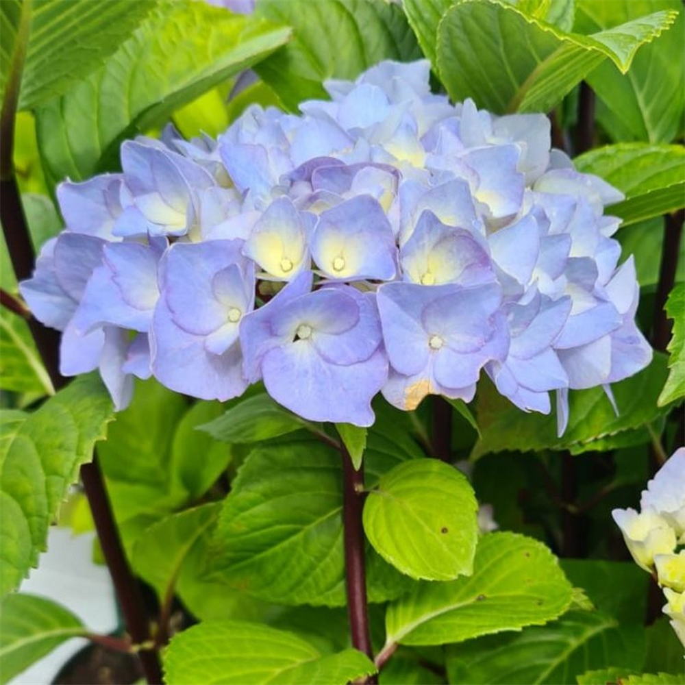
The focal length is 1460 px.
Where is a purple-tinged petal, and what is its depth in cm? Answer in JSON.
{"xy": [444, 255], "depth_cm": 37.1}
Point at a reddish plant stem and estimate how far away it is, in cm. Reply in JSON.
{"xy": [355, 555], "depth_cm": 44.4}
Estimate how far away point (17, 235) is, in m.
0.448
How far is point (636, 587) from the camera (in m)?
0.514
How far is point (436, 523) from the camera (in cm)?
41.0
